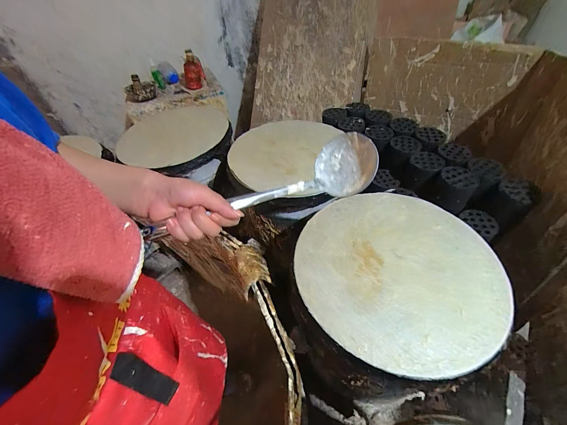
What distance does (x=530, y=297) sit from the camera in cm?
81.3

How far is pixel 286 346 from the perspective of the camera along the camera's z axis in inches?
19.84

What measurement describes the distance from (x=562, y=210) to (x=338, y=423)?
41.35 inches

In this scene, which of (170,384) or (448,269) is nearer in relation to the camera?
(170,384)

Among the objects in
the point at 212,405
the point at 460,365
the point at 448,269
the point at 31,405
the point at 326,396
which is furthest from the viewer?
the point at 326,396

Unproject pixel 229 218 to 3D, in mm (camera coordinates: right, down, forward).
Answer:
(-68, 7, 322)

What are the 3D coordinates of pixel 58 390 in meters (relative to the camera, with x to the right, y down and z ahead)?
(-0.168, 0.133, 0.193)

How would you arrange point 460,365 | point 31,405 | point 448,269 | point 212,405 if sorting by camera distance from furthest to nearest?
point 212,405
point 448,269
point 460,365
point 31,405

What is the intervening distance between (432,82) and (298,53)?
0.66 meters

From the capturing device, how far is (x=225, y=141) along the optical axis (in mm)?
869

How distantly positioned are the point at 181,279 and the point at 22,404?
51.21 inches

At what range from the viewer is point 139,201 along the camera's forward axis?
1.046ft

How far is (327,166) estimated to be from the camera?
1.352 feet

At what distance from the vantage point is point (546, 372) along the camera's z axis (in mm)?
915

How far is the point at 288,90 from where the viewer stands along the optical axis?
4.729 feet

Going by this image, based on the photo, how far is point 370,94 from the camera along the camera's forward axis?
1.34m

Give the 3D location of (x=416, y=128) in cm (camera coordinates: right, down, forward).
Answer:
(48.0, -30.2, 93.1)

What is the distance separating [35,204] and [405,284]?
0.50m

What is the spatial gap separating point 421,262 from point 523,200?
1.529 feet

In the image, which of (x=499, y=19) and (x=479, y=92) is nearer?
(x=479, y=92)

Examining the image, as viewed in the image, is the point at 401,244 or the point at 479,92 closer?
the point at 401,244

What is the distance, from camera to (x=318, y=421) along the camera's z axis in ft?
3.40

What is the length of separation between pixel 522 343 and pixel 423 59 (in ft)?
4.20
